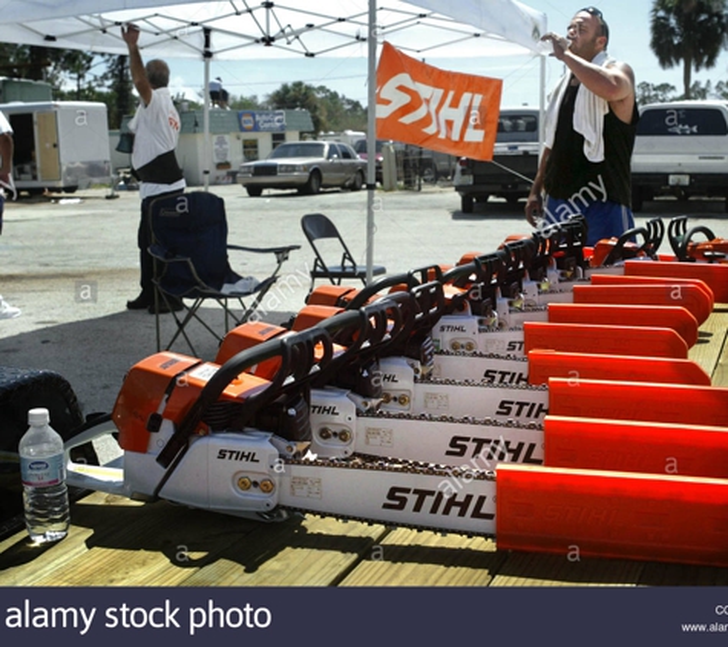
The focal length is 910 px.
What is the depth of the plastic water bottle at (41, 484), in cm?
211.1
